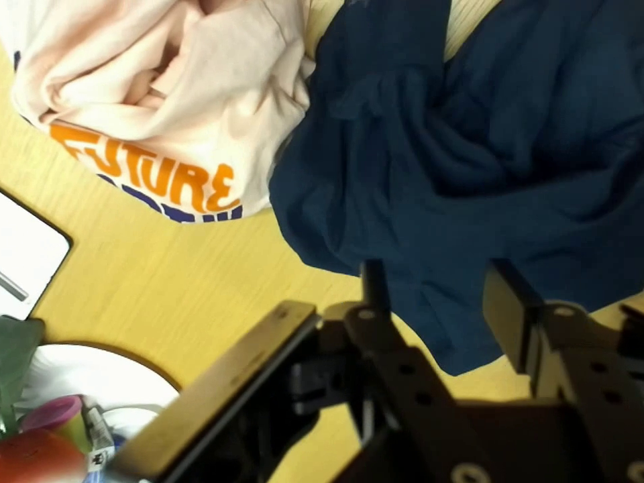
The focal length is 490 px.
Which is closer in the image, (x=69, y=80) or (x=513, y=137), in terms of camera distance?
(x=513, y=137)

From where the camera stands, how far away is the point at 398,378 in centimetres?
9.3

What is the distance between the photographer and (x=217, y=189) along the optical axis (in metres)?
0.337

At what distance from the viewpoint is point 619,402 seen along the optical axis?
0.084 m

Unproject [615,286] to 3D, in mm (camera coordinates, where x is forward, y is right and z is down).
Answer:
(354, 220, 34)

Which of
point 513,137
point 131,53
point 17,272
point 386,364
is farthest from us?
point 17,272

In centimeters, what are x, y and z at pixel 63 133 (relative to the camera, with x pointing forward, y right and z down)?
(32.3, -16.3, -6.8)

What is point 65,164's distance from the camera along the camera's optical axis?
411 mm

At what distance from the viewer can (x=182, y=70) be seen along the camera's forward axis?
11.64 inches

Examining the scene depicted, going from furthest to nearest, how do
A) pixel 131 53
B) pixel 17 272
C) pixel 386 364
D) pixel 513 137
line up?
pixel 17 272 → pixel 131 53 → pixel 513 137 → pixel 386 364

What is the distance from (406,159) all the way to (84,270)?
0.313 metres

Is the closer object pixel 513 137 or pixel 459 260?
pixel 513 137

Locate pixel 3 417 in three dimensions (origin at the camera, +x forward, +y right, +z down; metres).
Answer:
(0.456, -0.281, 0.156)

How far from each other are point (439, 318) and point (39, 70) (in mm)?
317

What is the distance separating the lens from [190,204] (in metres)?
0.340

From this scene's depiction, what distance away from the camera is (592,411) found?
8.1 cm

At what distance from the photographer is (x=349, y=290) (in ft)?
1.368

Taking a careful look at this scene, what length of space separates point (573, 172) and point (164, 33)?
10.42 inches

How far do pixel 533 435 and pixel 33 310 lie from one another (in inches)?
19.34

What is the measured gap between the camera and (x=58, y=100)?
1.060 ft

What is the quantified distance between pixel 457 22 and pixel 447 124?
8.3cm

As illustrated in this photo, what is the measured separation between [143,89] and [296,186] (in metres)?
0.118
